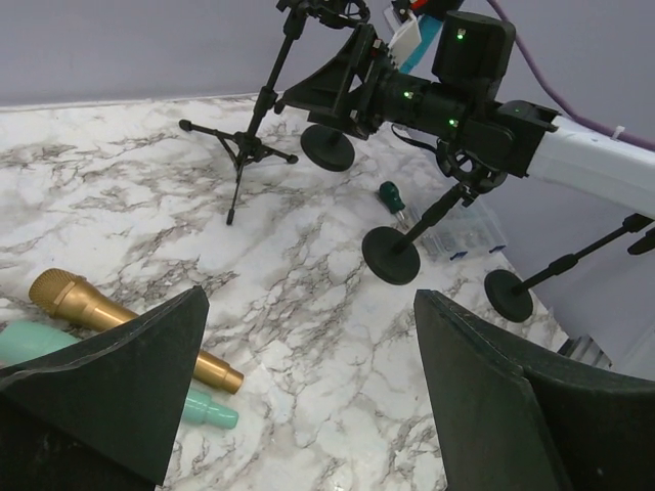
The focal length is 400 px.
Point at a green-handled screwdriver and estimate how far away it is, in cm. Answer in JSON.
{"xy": [390, 194], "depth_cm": 74.0}
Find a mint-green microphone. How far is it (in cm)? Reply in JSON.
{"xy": [26, 342], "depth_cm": 36.3}
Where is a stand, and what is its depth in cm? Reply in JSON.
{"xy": [508, 294], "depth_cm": 76.0}
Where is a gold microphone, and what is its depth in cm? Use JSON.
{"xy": [64, 294], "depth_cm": 39.3}
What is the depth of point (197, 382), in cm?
44.7
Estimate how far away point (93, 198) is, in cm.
50.6
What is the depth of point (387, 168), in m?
0.821
